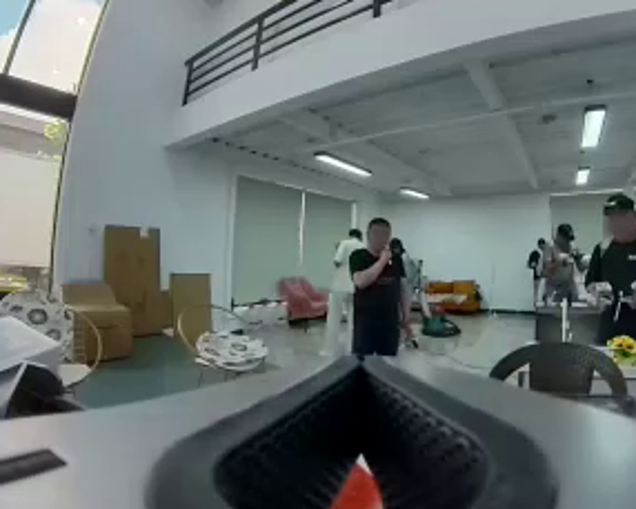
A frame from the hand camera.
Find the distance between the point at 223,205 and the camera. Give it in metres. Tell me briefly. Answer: Looks like 4.56 meters.
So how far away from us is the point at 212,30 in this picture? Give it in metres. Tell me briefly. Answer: About 3.78 meters.
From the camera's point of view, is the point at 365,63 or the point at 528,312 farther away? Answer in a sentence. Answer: The point at 528,312 lies farther out.
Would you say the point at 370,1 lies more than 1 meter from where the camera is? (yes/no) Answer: yes
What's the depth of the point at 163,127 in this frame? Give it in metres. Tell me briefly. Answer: Maybe 3.83 meters.
